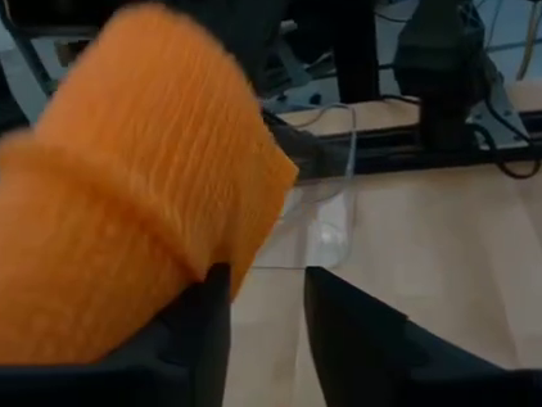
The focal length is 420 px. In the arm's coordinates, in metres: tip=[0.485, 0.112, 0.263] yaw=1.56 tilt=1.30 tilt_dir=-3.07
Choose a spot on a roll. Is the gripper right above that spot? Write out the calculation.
Roll: at (107, 209)
Spot straight below the gripper: below the image
Error right in the image ≈ -0.021 m
Error up in the image ≈ -0.017 m (as if seen from straight overhead; perspective puts the point's pixel above the landing spot)
Image right, in the arm's axes = (cos(yaw), sin(yaw)) = (cos(1.56), sin(1.56)) = (0.011, 1.000)
Image up, in the arm's axes = (-sin(yaw), cos(yaw)) = (-1.000, 0.011)
Move = error right × image right + error up × image up = -0.021 × (0.011, 1.000) + (-0.017) × (-1.000, 0.011) = (0.017, -0.021) m
Target = tip + move = (0.485, 0.112) + (0.017, -0.021) = (0.502, 0.091) m
Distance to move = √(0.017² + (-0.021)²) = 0.027 m
Lined up (within 0.02 m)? 0.027 ≥ 0.02, so no
